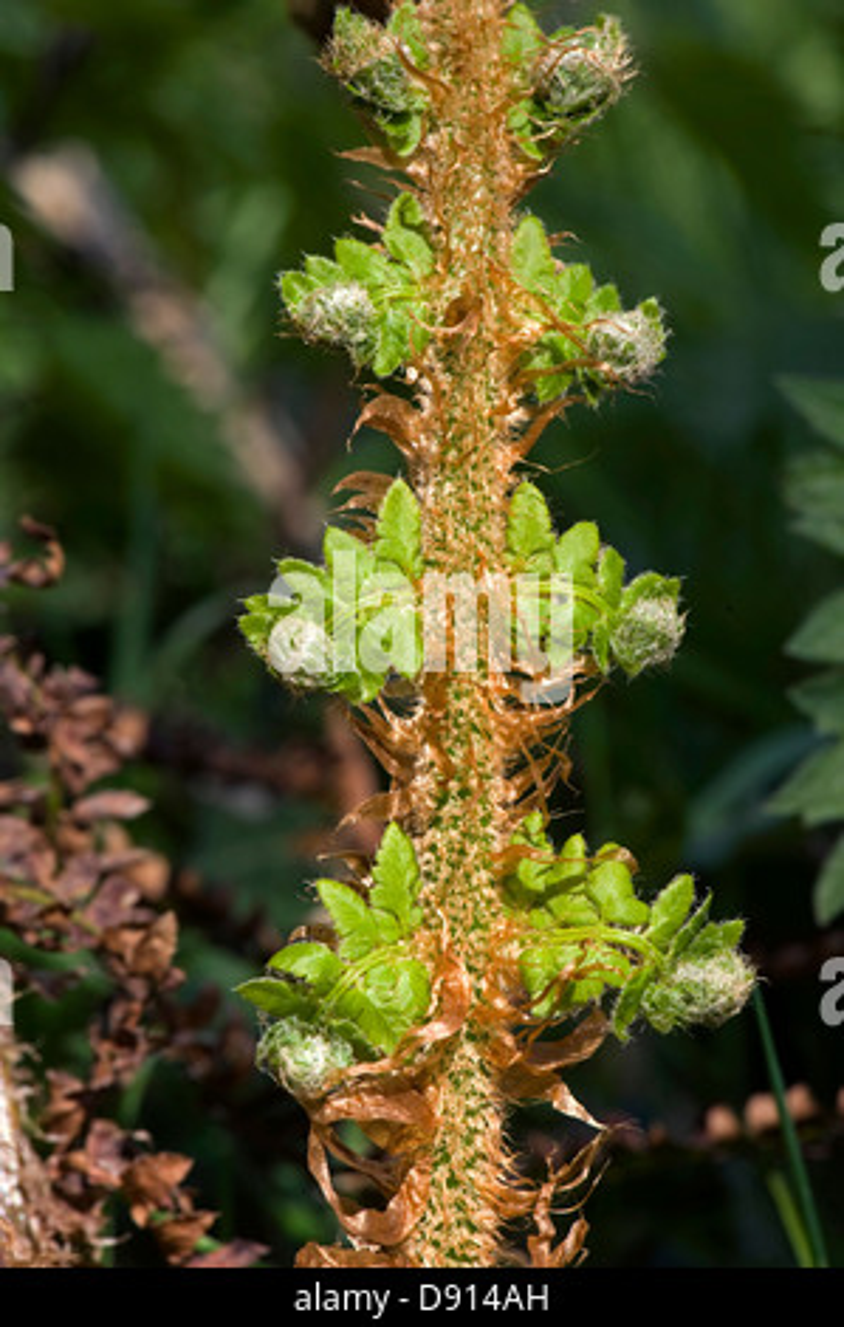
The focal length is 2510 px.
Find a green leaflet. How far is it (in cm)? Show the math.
Location: (348, 978)
Edge pixels: (289, 1088), (413, 848)
Span in the image = √((413 - 289)² + (1088 - 848)²) = 270 px
Actual span ≈ 2.6 cm
Depth = focal length · actual span / span in the image = 2510 · 2.6 / 270 = 24.2 cm
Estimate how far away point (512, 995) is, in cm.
25.2
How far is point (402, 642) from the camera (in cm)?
24.0
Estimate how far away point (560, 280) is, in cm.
25.4
